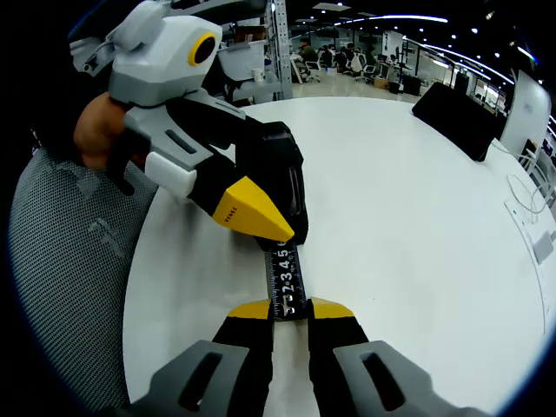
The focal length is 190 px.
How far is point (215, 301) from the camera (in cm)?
12.8
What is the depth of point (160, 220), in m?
0.19
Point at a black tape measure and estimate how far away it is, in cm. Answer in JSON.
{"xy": [287, 288], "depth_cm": 11.9}
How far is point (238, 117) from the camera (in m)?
0.14
